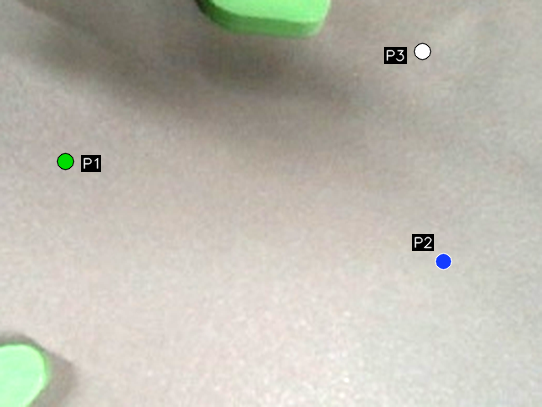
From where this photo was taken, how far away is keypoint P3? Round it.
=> Roughly 0.15 m.
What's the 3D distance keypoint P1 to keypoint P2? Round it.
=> Approximately 0.07 m.
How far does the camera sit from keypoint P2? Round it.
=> Keypoint P2 sits about 0.15 m away.
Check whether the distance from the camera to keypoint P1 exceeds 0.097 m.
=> Yes
